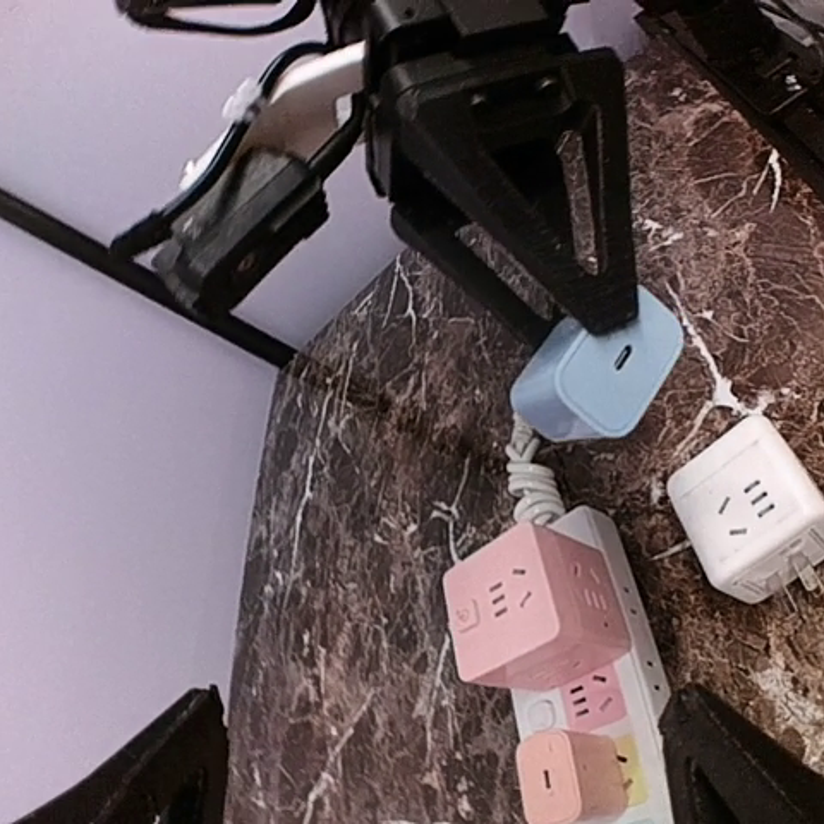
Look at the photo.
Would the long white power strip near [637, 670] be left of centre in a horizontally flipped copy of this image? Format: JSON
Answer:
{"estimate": "yes"}
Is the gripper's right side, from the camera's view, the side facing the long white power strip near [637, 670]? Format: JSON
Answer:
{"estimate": "yes"}
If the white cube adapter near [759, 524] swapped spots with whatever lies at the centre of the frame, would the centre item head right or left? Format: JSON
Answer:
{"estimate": "right"}
